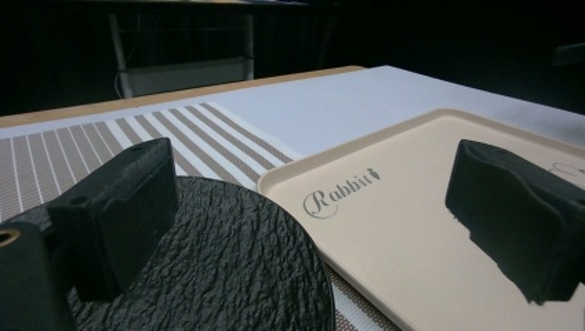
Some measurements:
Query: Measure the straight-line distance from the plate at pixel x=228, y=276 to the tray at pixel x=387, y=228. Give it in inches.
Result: 5.0 in
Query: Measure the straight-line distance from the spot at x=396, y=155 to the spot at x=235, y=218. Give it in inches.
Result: 8.5 in
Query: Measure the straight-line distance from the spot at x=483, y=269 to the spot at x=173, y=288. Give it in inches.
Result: 8.0 in
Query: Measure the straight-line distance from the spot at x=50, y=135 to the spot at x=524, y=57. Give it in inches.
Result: 32.7 in
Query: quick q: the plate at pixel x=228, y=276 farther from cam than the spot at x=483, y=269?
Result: nope
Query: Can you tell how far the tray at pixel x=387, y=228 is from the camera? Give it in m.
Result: 0.234 m
